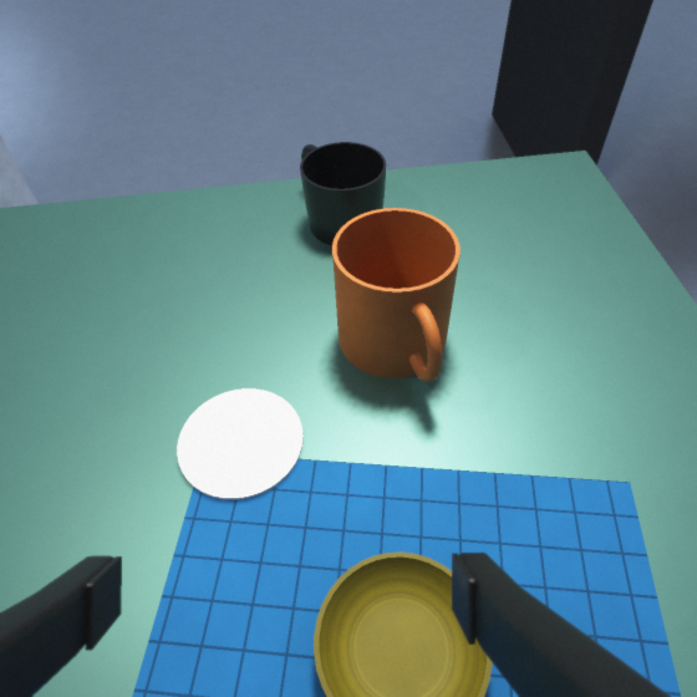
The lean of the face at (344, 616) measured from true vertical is 51°.
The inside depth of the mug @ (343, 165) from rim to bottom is 65 millimetres.
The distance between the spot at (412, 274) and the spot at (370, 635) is 278 millimetres.
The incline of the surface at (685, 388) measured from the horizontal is 0°.
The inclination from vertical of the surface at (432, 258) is 0°.
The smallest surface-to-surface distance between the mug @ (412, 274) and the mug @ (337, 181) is 71 millimetres.
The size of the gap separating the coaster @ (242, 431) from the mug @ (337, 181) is 182 millimetres.
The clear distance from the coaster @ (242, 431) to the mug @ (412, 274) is 63 millimetres.
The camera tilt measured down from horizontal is 50°.
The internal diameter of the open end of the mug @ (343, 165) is 75 millimetres.
